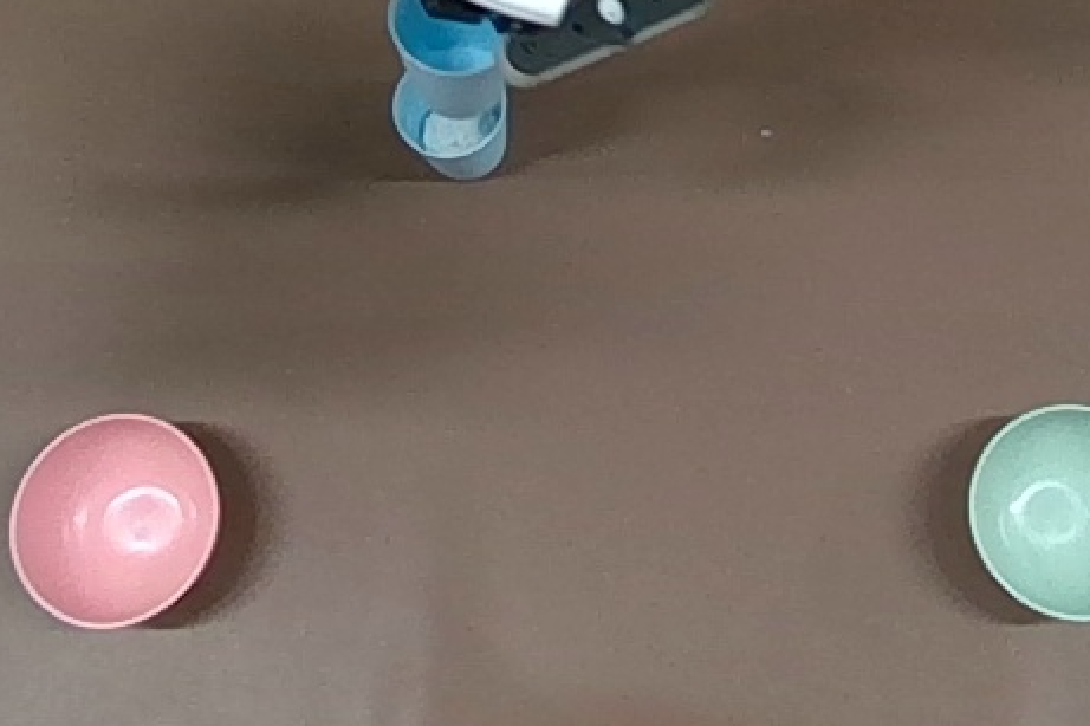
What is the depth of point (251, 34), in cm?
116.5
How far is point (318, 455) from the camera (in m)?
1.055
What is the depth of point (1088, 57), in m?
1.144
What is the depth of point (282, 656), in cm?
101.0
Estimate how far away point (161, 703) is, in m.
1.004
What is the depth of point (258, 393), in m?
1.068
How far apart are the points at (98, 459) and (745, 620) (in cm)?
44.1
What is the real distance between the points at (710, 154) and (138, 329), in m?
0.420
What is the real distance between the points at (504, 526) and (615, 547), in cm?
7.5
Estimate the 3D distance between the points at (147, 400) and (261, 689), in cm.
21.0
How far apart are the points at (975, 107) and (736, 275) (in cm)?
21.4
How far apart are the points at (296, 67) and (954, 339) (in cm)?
51.4
